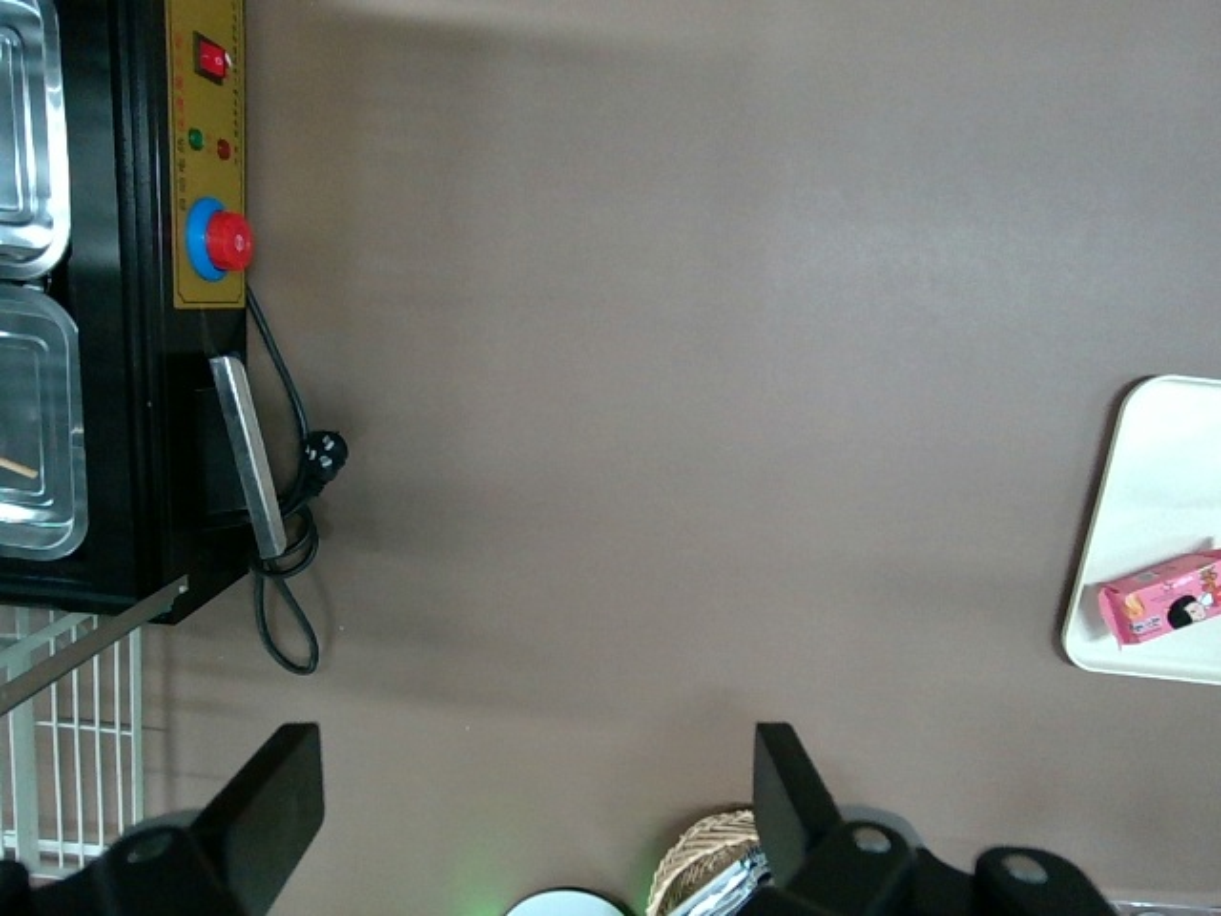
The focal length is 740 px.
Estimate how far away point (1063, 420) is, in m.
0.593
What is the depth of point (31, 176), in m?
0.430
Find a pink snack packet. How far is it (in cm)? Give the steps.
Pixel: (1168, 596)
Opposite edges: (1156, 568), (1177, 629)
Size in pixels = sqrt((1177 - 1156)^2 + (629 - 568)^2) = 65 px
Actual size: about 4.9 cm
Distance from the camera = focal length * actual size / size in pixels = 740 * 4.9 / 65 = 55.8 cm
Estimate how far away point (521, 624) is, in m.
0.646
